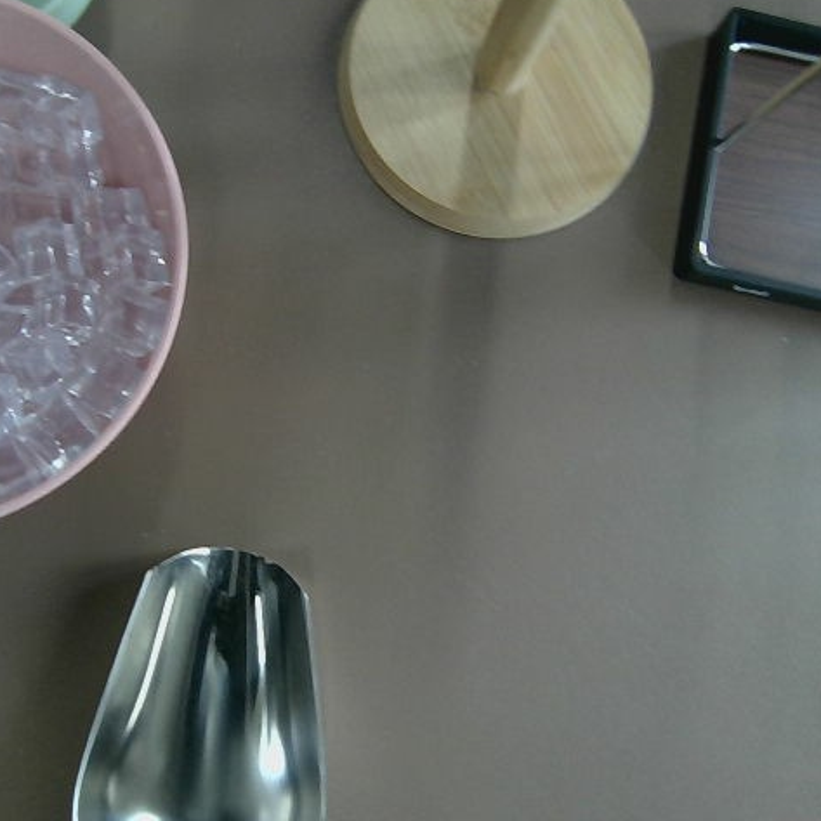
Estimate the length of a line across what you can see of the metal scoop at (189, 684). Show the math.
Actual span ≈ 8.9 cm
Endpoints: (106, 684), (315, 684)
Span in the image = 315 − 106 = 209 px
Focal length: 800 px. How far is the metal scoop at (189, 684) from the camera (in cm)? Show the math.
Depth = focal length × actual span / span in the image = 800 × 8.9 / 209 = 34.1 cm
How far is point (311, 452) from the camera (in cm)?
38.3
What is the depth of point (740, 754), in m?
0.371
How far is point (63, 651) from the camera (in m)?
0.368
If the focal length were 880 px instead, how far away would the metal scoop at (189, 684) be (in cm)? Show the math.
Depth = focal length × actual span / span in the image = 880 × 8.9 / 209 = 37.5 cm
